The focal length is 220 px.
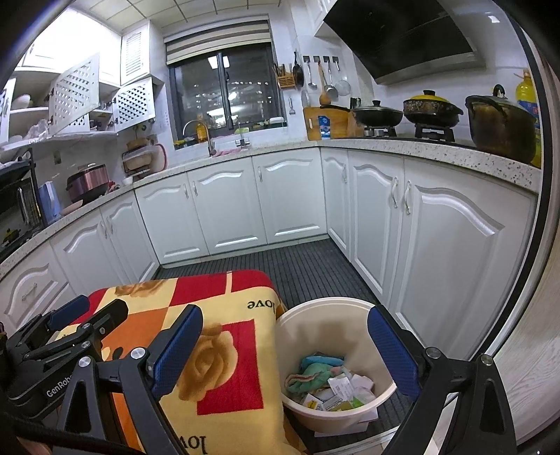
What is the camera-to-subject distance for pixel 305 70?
131.0 centimetres

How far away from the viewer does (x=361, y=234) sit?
104.5 centimetres

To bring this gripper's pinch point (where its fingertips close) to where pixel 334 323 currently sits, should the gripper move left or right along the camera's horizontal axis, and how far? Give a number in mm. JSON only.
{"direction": "right", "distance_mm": 118}

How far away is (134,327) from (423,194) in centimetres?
78.6

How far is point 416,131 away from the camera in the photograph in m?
0.695

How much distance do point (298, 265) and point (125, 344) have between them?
3.918 feet

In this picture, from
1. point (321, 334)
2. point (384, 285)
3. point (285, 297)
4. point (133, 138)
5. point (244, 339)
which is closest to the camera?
point (244, 339)

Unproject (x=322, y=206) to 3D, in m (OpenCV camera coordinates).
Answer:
(0.302, -0.312, 1.563)

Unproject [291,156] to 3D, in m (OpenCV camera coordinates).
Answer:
(0.065, -0.617, 1.367)

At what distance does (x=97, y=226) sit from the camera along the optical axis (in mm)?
874

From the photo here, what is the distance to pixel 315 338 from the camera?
477mm

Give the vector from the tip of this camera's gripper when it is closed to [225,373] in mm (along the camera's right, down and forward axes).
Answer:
(-78, 134, 123)

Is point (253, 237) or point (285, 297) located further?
point (253, 237)

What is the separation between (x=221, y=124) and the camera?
5.857 feet

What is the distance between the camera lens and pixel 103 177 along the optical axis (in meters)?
0.986

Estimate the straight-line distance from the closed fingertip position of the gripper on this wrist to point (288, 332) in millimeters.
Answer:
337

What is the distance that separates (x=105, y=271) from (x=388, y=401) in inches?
57.13

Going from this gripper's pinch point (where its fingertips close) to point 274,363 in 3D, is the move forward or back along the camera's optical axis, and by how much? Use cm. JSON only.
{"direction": "forward", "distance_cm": 14.4}

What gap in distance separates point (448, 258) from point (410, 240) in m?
0.182

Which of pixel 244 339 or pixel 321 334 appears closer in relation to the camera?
pixel 244 339

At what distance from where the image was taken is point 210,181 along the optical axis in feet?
4.501

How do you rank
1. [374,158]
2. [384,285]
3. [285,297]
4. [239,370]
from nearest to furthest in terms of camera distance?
[239,370], [374,158], [384,285], [285,297]

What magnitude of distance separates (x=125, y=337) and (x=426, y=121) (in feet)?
3.722

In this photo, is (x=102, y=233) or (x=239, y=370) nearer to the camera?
(x=239, y=370)

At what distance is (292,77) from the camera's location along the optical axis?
4.800 feet

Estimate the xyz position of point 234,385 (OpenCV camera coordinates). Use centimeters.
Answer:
(-6.1, 17.7, 23.6)

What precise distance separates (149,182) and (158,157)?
22.99 inches
